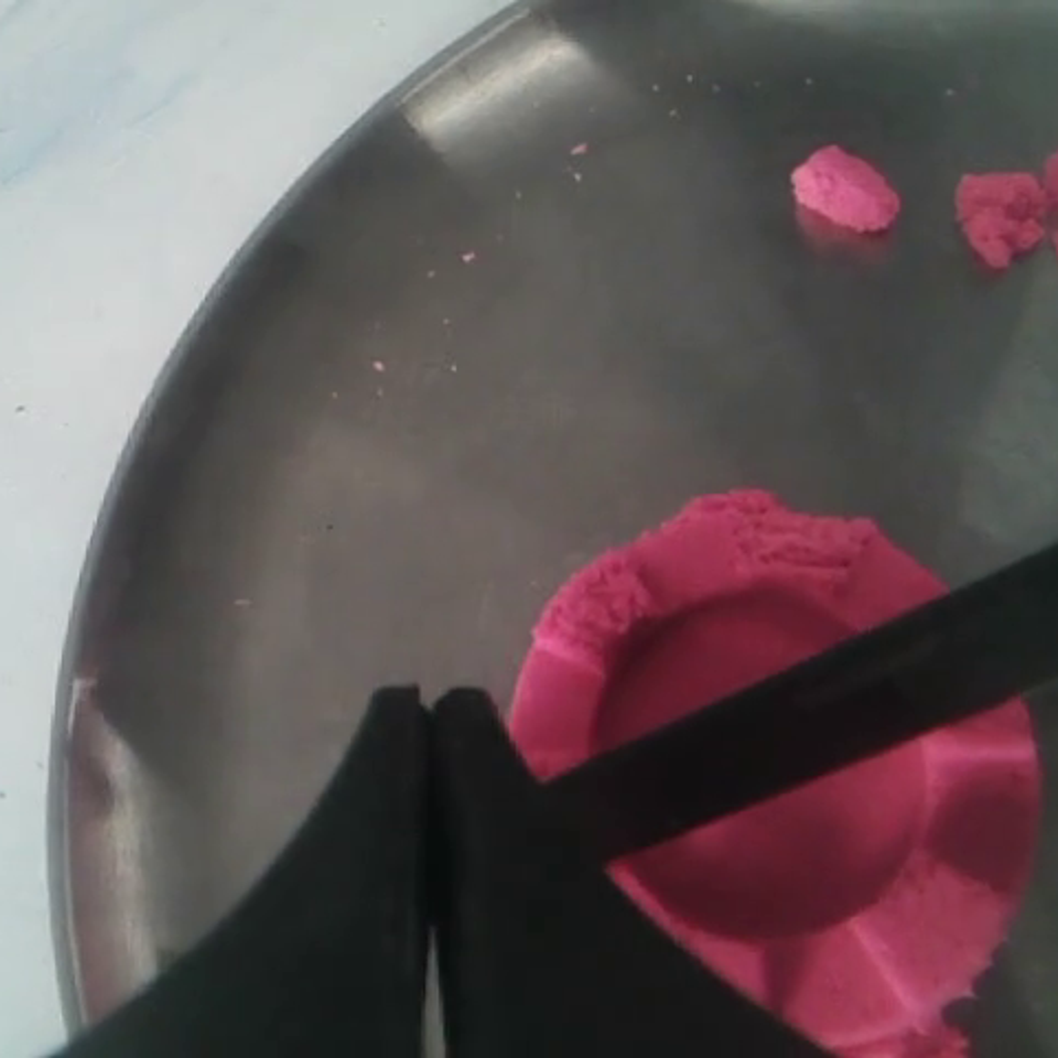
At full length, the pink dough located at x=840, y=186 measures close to 1.7 centimeters.
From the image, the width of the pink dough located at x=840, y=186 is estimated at 1.1 centimeters.
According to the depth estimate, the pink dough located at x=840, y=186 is 17.2 centimeters from the camera.
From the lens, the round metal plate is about 18.8 centimeters away.
